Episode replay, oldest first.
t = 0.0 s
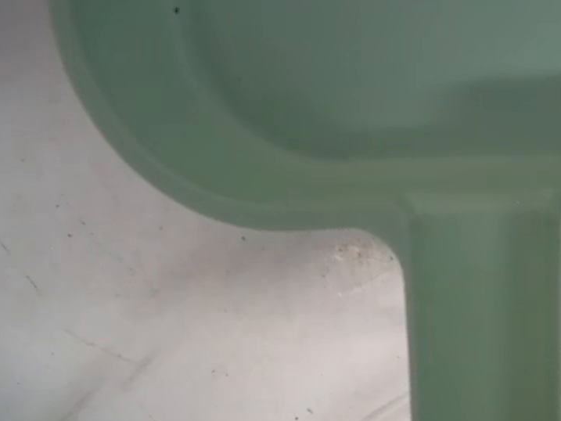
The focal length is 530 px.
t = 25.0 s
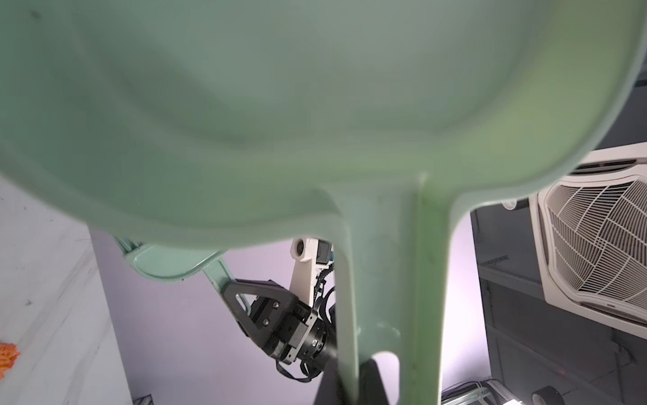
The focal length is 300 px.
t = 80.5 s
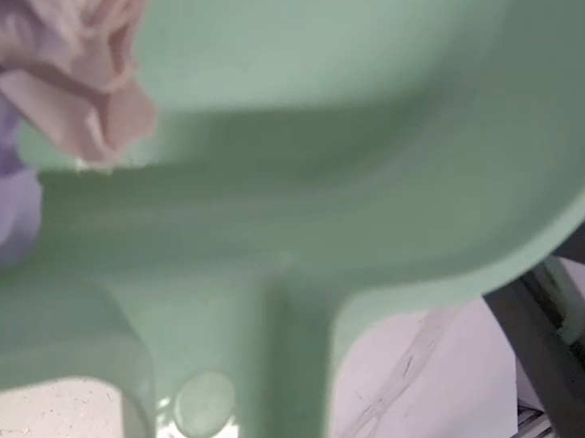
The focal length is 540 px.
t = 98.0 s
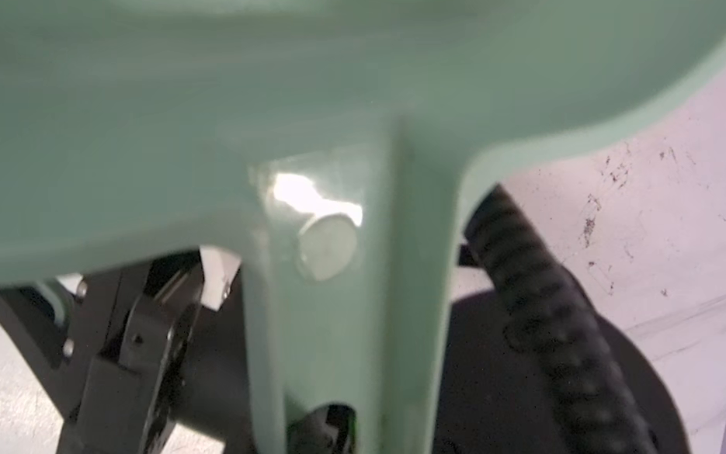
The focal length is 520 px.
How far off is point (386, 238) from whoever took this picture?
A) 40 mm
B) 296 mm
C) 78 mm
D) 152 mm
C) 78 mm
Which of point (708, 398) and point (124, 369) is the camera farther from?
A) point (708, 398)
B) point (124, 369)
A) point (708, 398)
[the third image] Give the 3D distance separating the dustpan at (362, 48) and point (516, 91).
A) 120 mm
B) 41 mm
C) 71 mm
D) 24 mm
D) 24 mm
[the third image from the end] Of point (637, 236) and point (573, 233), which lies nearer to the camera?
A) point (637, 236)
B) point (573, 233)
A) point (637, 236)
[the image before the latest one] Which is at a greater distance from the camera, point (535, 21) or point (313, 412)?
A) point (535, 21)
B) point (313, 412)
A) point (535, 21)
